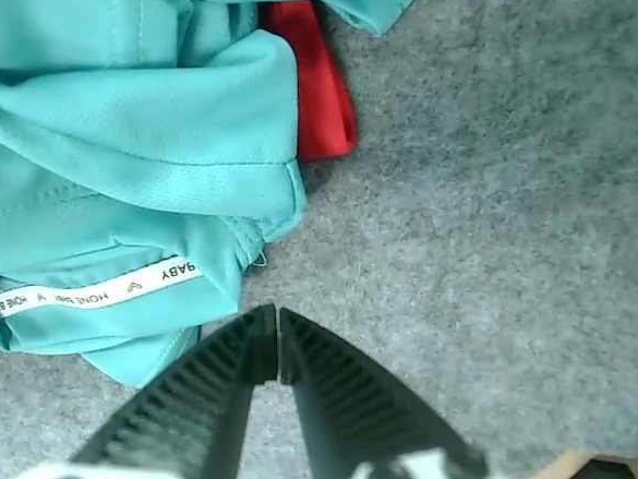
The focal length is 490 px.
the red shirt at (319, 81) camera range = 16.4cm
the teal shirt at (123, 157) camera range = 13.7cm
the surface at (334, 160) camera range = 18.2cm
